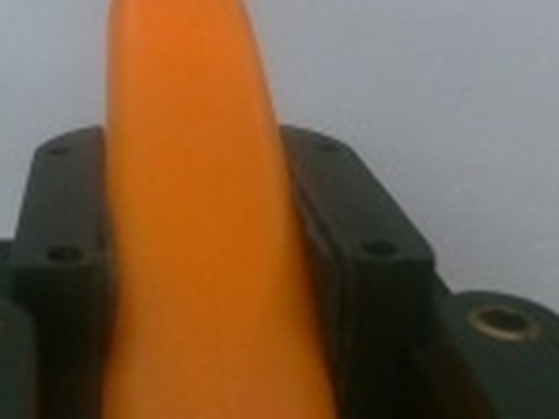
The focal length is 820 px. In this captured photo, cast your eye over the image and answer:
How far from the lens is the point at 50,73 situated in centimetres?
21.0

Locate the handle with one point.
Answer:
(194, 186)

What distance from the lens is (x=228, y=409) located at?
72 millimetres

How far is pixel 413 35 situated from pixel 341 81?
30mm

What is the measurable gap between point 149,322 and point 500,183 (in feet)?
0.460

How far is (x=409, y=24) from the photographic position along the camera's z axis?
241mm

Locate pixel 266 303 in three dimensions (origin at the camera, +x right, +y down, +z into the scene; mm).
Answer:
(-2, 9, 79)

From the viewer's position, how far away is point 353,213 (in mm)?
85

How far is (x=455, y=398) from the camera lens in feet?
0.225

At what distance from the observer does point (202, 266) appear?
0.262 ft

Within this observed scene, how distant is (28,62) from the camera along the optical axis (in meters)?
0.212

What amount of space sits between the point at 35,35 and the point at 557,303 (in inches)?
5.69

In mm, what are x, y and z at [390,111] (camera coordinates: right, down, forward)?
(27, -25, 215)

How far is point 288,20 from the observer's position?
237mm
